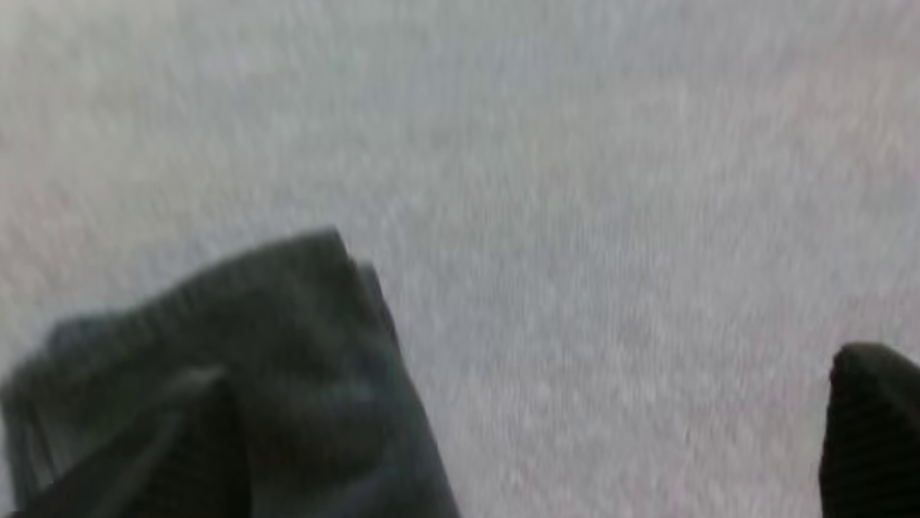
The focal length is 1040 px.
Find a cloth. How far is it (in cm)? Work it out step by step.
Position in the image: (268, 359)
Edge pixels: (0, 399), (417, 399)
Span in the image = 417 - 0 = 417 px
Actual span ≈ 16.7 cm
Distance = focal length * actual span / span in the image = 1040 * 16.7 / 417 = 41.6 cm
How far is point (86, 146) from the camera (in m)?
0.497
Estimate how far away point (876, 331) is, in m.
0.457
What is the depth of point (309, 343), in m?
0.393
